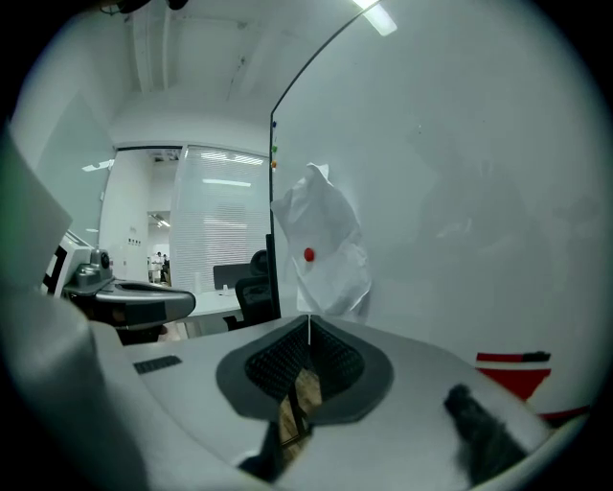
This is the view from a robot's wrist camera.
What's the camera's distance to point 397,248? 16.4 cm.
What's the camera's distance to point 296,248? 35.1 cm.
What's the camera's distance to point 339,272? 24.1 cm.
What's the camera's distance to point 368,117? 17.7 cm.
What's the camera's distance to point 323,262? 27.5 cm.
